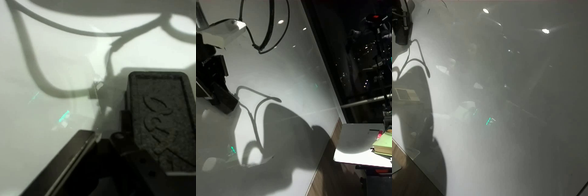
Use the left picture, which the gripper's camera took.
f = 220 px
* **camera proximity the point at (x=177, y=176) vs the board eraser at (x=162, y=108):** the point at (x=177, y=176)
* **camera proximity the point at (x=183, y=101) vs the point at (x=171, y=156):** the point at (x=171, y=156)
* **camera proximity the point at (x=157, y=190) vs the point at (x=115, y=137):** the point at (x=157, y=190)
* **camera proximity the point at (x=54, y=184) vs the point at (x=157, y=131):** the point at (x=54, y=184)
* **dist the point at (x=157, y=131) to the board eraser at (x=162, y=108):** 2cm
* **point-to-point distance the point at (x=115, y=137)–the point at (x=54, y=184):** 4cm
* **the point at (x=171, y=156) to the point at (x=183, y=101) straight line:** 5cm
